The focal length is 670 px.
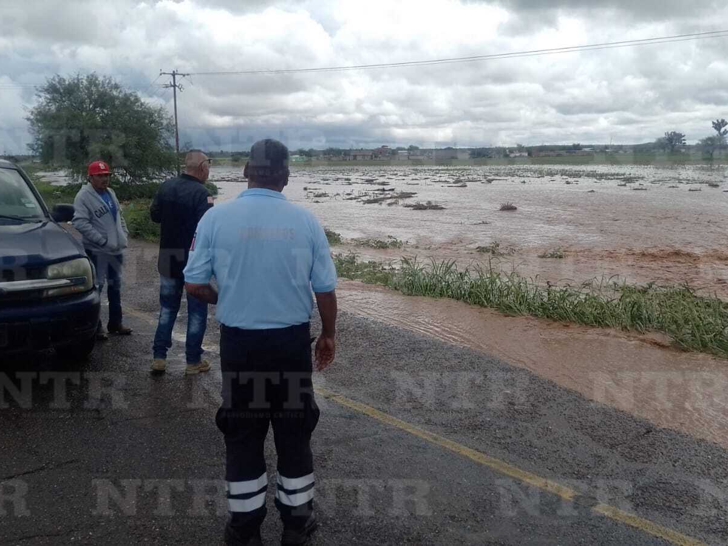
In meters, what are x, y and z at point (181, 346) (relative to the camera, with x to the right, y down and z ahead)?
(-1.77, 0.71, 6.50)

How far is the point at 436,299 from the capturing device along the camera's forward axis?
32.8ft

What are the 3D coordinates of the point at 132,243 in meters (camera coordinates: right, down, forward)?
(-5.31, -0.67, 15.46)

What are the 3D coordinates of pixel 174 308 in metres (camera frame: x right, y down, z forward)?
(-1.55, 0.29, 5.51)

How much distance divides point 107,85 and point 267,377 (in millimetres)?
35527

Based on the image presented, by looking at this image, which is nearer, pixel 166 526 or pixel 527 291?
pixel 166 526

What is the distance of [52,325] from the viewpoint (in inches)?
194

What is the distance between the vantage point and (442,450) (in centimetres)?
423

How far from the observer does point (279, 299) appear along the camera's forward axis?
2.98 metres

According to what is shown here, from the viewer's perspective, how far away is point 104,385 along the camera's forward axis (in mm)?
5305

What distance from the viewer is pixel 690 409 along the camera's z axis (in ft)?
18.4

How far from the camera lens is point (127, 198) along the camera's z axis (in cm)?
3207

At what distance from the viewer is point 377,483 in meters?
3.74

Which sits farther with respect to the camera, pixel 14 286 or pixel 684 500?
pixel 14 286

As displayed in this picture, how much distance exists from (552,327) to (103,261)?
5328 millimetres

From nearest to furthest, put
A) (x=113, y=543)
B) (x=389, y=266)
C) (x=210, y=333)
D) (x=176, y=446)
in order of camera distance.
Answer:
(x=113, y=543), (x=176, y=446), (x=210, y=333), (x=389, y=266)

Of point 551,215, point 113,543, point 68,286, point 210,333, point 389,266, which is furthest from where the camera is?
point 551,215

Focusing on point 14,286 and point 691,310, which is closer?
point 14,286

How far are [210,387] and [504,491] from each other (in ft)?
8.45

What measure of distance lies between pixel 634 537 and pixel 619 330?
530 cm

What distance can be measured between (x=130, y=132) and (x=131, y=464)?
32.4 meters

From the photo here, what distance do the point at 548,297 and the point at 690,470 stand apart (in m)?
5.10

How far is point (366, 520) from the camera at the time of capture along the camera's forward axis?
11.1 ft
